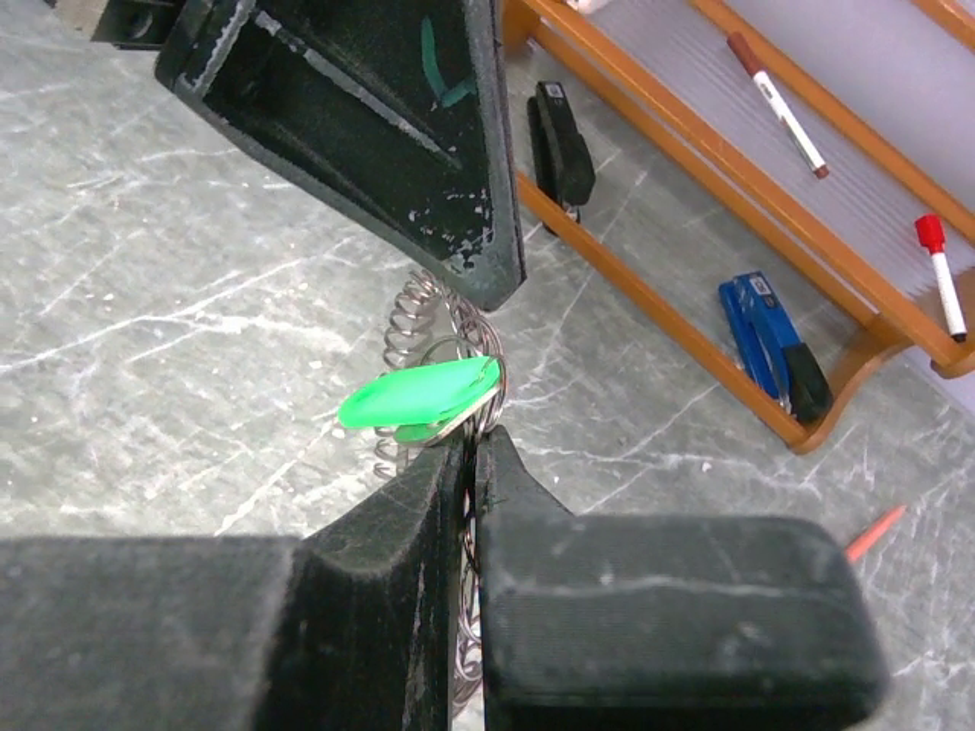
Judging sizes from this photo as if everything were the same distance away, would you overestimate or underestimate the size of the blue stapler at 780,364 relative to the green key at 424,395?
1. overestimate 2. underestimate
2
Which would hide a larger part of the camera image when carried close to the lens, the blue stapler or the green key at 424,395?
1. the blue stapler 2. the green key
1
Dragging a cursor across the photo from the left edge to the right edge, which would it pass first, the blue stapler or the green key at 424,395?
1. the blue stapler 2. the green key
2
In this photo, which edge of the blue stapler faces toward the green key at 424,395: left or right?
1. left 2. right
1
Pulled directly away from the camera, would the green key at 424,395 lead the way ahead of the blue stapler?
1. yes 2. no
2
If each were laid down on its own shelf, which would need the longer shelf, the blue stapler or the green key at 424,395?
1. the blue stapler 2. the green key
1
